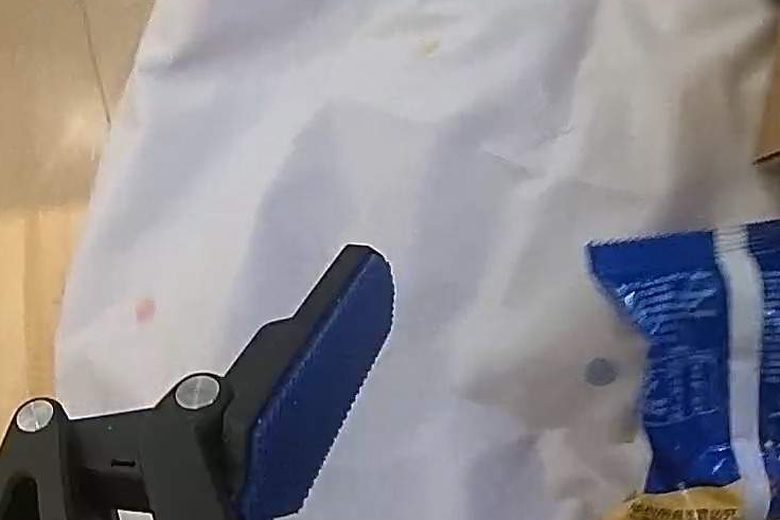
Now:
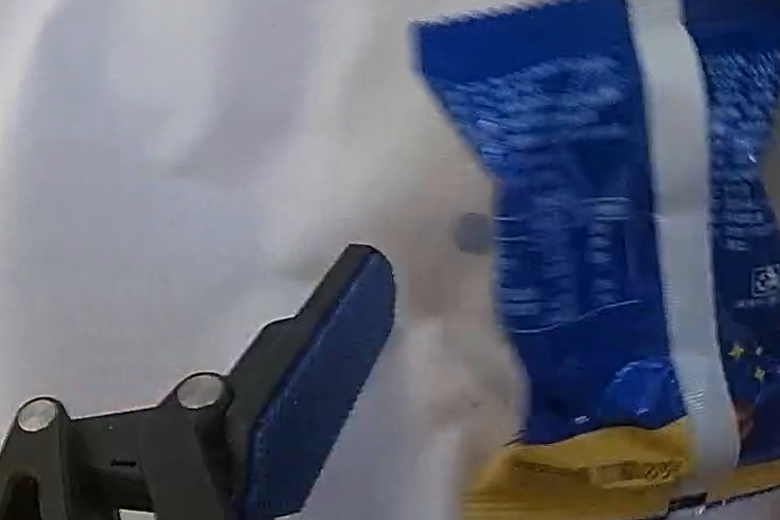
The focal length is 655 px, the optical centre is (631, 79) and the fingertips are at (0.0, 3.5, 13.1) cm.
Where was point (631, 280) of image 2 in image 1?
[712, 398]
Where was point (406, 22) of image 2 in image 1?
[581, 240]
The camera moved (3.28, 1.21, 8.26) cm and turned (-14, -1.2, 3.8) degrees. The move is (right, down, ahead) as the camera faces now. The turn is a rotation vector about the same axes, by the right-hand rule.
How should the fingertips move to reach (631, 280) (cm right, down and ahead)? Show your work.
Same point in image 1: (712, 398)
Lens distortion: too large to triangulate
Estimated depth ≈ 10.7 cm
Right of the camera = (x - centre x) · depth / focal length = (631 - 631) · 10.7 / 655 = 0.0 cm
Down from the camera = (y - centre y) · depth / focal length = (280 - 79) · 10.7 / 655 = 3.3 cm
Offset = (right, down, depth) - fingertips = (0.0, 3.3, 10.7) - (0.0, 3.5, 13.1) = (0.0, -0.2, -2.4) cm
Would closing now pinch that exact spot? yes
